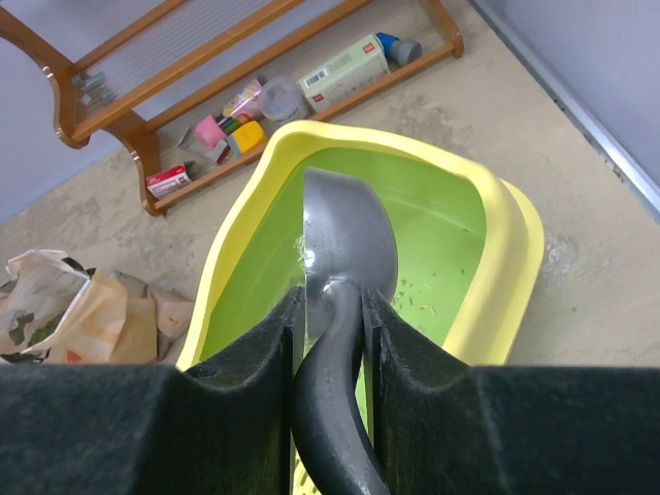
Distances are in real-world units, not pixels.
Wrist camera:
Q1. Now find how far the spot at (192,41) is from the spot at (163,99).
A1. 202 millimeters.

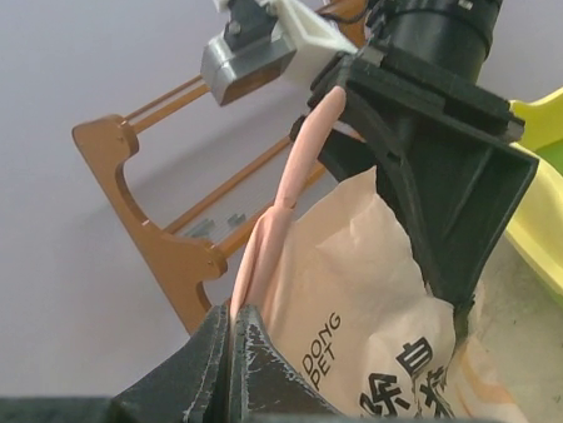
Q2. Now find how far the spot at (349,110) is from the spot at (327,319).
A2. 93 millimeters.

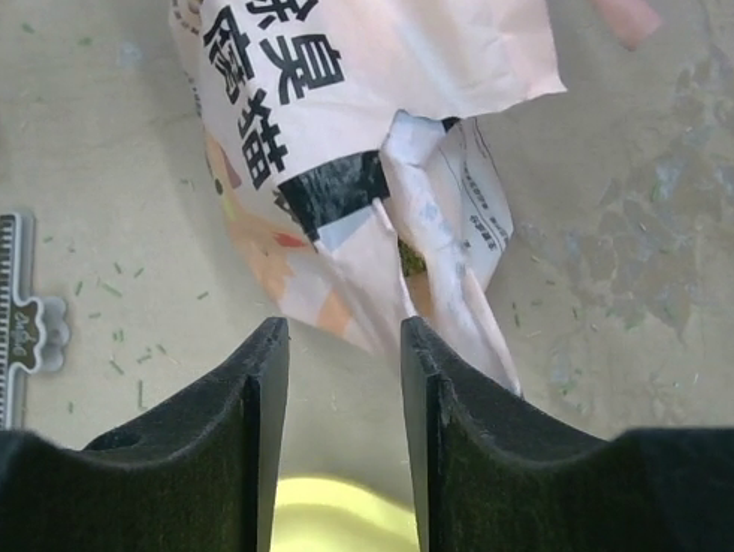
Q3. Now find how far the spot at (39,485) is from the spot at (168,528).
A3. 24 millimeters.

